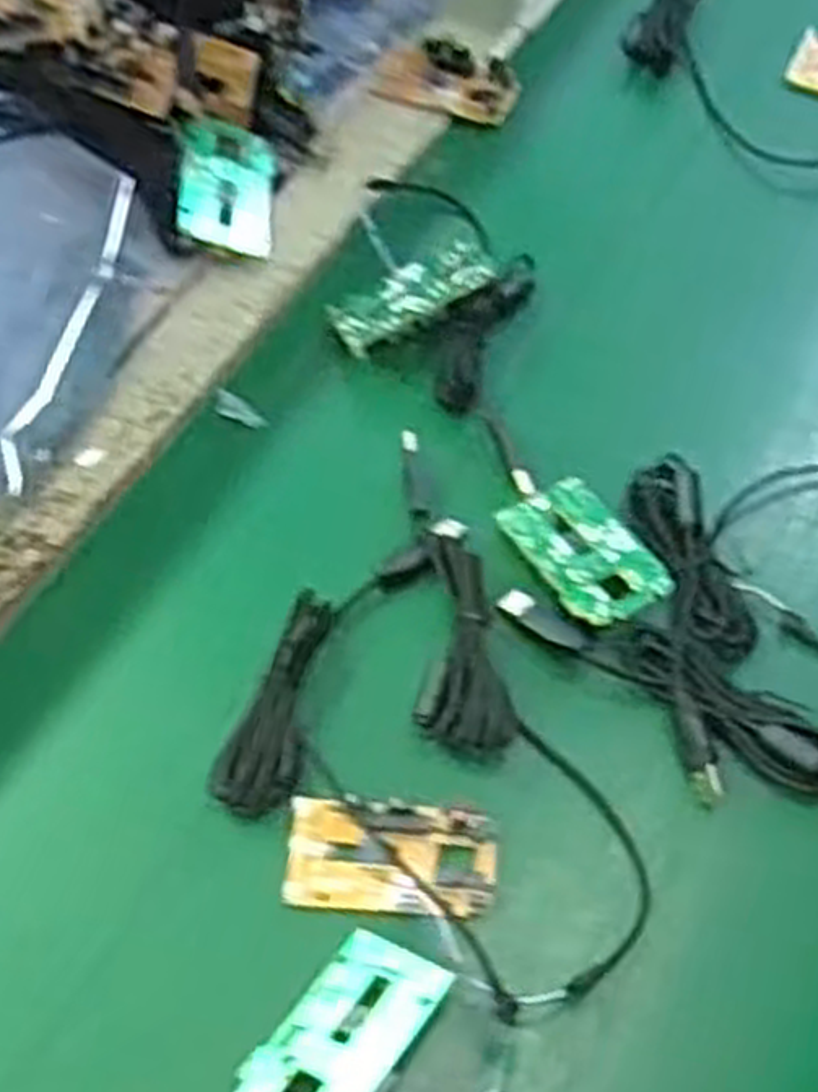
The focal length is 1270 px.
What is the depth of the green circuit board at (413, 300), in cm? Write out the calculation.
Endpoints: (337, 342), (489, 255)
Real size: about 8.4 cm
Size in pixels = sqrt((489 - 337)^2 + (342 - 255)^2) = 175 px
Depth = focal length * real size / size in pixels = 1270 * 8.4 / 175 = 61.0 cm
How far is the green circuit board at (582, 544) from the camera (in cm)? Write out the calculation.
Endpoints: (523, 491), (639, 616)
Real size: about 7.3 cm
Size in pixels = sqrt((639 - 523)^2 + (616 - 491)^2) = 171 px
Depth = focal length * real size / size in pixels = 1270 * 7.3 / 171 = 54.2 cm
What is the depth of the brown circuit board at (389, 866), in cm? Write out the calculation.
Endpoints: (286, 853), (498, 867)
Real size: about 8.0 cm
Size in pixels = sqrt((498 - 286)^2 + (867 - 853)^2) = 212 px
Depth = focal length * real size / size in pixels = 1270 * 8.0 / 212 = 47.9 cm
